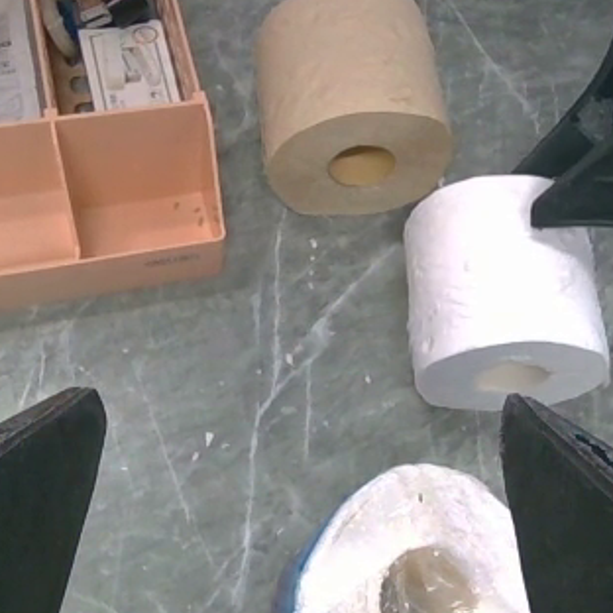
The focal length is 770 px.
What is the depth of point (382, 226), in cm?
51.4
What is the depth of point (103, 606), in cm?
39.0
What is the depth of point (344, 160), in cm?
47.2
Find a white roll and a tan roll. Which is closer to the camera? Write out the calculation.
White roll: at (503, 293), depth ≈ 39.0 cm
Tan roll: at (356, 130), depth ≈ 43.4 cm
Comparison: 39.0 < 43.4
Closer: white roll
